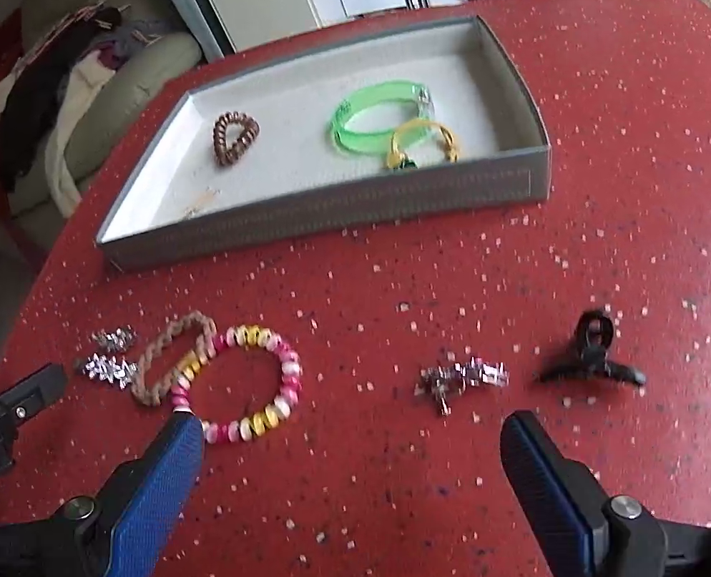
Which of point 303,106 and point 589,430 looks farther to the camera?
point 303,106

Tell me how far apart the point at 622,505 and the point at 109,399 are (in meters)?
0.26

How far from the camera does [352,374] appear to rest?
7.64 inches

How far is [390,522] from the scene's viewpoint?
15.0cm

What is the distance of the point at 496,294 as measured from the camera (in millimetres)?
197

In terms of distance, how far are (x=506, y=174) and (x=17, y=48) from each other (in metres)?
2.16

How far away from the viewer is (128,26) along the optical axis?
3.382 ft

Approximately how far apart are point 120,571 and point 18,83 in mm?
1358

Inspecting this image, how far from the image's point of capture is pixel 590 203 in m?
0.21

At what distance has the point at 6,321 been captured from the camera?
133.2cm

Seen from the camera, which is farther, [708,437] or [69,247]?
[69,247]

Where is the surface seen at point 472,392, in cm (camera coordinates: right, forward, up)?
(4.8, 17.3, -4.2)

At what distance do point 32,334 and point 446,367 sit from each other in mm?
337

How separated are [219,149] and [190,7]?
98.4 centimetres

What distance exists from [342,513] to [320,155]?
0.755 feet

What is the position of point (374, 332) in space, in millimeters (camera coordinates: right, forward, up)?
(9, 204, -20)

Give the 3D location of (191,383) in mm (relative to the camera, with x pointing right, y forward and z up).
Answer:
(-86, 216, -50)

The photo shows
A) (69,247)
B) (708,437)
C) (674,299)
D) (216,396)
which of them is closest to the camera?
(708,437)

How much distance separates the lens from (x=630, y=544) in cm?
5.6

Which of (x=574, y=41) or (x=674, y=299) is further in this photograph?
(x=574, y=41)

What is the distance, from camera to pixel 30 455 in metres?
0.22

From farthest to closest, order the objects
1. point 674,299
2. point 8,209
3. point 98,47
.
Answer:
point 8,209, point 98,47, point 674,299

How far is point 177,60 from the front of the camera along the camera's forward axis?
3.196 ft
